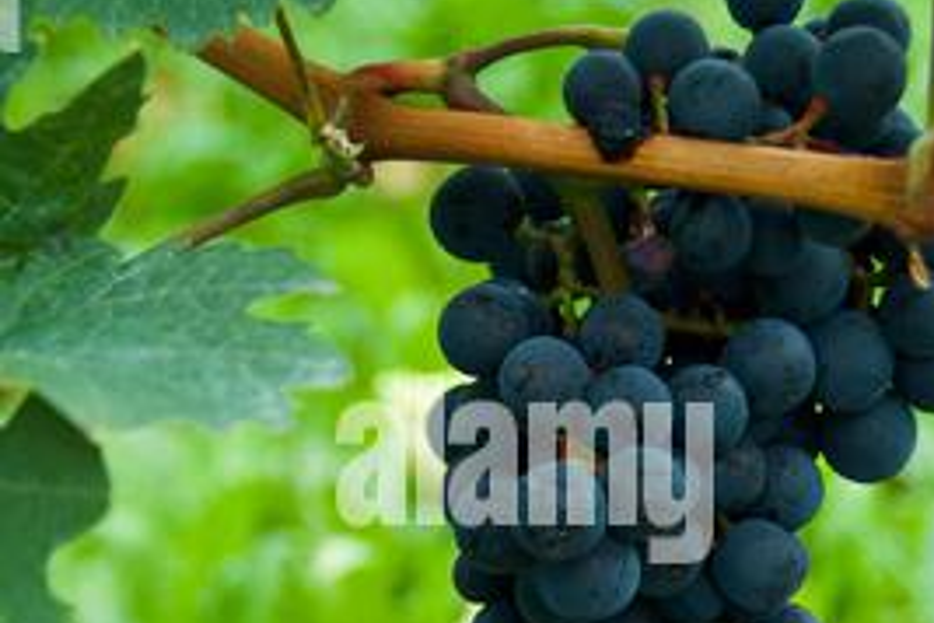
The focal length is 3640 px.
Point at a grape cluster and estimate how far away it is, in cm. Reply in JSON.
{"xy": [771, 397], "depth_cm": 54.3}
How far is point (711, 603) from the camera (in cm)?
56.4
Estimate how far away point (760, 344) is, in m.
0.542
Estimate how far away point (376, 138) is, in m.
0.540
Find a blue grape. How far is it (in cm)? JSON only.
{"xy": [491, 327], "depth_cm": 55.1}
